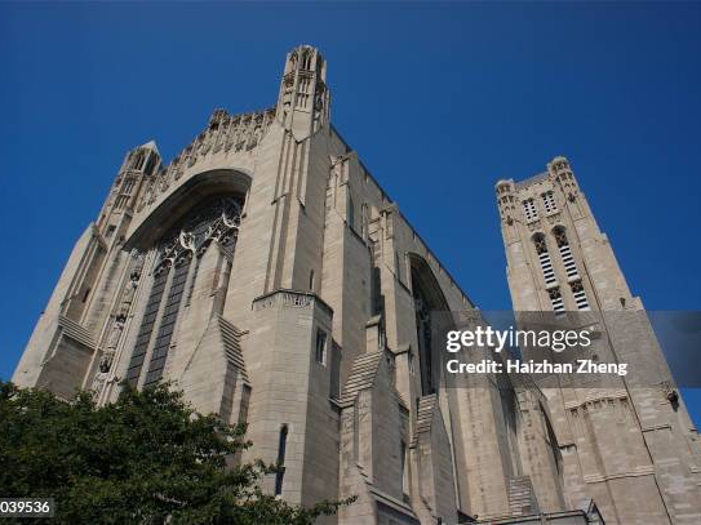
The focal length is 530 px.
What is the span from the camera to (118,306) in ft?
78.4

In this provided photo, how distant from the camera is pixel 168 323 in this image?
21.3 m

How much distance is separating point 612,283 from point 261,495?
117 feet

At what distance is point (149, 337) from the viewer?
70.3 ft

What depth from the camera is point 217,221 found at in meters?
24.2

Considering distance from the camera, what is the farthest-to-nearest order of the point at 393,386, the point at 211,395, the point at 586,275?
the point at 586,275, the point at 393,386, the point at 211,395

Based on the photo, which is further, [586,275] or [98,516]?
[586,275]

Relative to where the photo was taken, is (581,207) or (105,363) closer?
(105,363)

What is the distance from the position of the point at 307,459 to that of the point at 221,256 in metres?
10.3

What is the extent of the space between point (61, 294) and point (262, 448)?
16.3 m

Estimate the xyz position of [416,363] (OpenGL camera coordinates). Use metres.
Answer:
(2.41, -3.68, -19.13)

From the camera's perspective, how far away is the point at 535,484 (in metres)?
26.4

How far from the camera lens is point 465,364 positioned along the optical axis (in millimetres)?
27720

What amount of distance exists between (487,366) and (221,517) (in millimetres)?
19931

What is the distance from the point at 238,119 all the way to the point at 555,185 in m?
33.2

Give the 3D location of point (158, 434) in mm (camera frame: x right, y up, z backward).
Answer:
(-3876, -3461, -10660)

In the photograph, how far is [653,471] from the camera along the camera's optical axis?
29.1 meters

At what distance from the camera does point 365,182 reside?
2652cm

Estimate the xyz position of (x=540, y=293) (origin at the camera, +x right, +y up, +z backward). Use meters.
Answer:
(15.29, -2.49, -42.00)

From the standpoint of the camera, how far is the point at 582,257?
136 feet

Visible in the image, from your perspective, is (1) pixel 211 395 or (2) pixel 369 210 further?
(2) pixel 369 210

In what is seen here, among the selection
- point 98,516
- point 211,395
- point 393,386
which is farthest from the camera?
point 393,386

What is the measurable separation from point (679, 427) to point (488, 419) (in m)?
13.8
